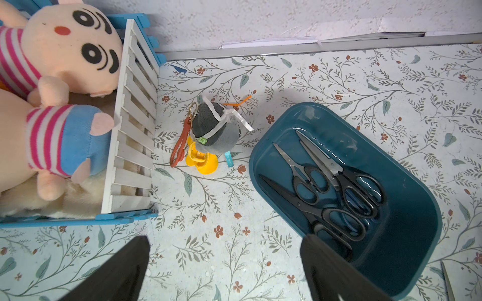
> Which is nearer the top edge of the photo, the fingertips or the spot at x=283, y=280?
The fingertips
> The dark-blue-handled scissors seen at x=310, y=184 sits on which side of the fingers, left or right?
Right
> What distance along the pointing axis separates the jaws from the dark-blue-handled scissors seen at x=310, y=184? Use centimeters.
Around 16.4 cm
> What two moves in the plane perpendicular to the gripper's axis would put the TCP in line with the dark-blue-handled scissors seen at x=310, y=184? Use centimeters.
Right by 13.6 cm, down by 8.9 cm
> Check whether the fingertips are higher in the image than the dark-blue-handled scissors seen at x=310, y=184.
No
